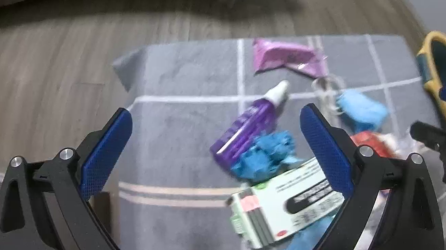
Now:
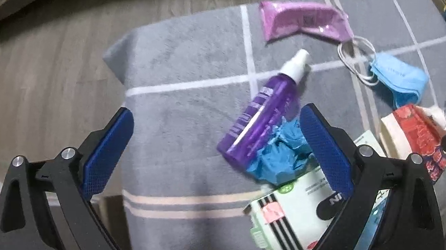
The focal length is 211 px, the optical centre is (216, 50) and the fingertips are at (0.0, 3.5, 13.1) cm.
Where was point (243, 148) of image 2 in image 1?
[230, 151]
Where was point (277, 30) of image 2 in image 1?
[265, 63]
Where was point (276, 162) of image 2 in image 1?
[255, 163]
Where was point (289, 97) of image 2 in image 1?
[269, 116]
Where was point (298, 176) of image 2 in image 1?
[271, 177]
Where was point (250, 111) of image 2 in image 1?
[237, 124]
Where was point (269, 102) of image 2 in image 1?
[253, 119]
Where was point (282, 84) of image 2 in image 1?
[264, 106]
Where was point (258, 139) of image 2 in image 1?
[242, 145]
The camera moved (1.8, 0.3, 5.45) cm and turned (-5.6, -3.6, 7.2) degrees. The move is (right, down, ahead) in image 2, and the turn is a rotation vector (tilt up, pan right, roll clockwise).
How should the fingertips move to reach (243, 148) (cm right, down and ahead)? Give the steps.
In image 1: (230, 151)
Lens distortion: small
Without the rotation = (230, 151) rotated by (5.6, 3.6, -7.2) degrees = (253, 124)
Disparity in y = 124 - 148 = -24 px
Pixels from centre = 124 - 50 = 74 px
Depth = (focal length · move down - pixels from centre · move ahead) / disparity = (211 · 0.3 - 74 · 5.45) / (-24) = (63.3 - 403.3) / (-24) = -340 / (-24) = 14.2 cm
Right of the camera ≈ 2.0 cm
Down from the camera ≈ 7.2 cm
Offset = (right, down, depth) - fingertips = (2.0, 7.2, 14.2) - (0.0, 3.5, 13.1) = (2.0, 3.7, 1.1) cm
Would closing now pinch that exact spot? no
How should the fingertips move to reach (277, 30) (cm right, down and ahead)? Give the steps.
In image 1: (265, 63)
Lens distortion: small
Without the rotation = (265, 63) rotated by (5.6, 3.6, -7.2) degrees = (279, 35)
Disparity in y = 35 - 30 = 5 px, too small to triangulate
Depth ≈ 22.4 cm
Right of the camera ≈ 6.7 cm
Down from the camera ≈ -2.3 cm
Offset = (right, down, depth) - fingertips = (6.7, -2.3, 22.4) - (0.0, 3.5, 13.1) = (6.7, -5.8, 9.3) cm
Would closing now pinch that exact spot? no
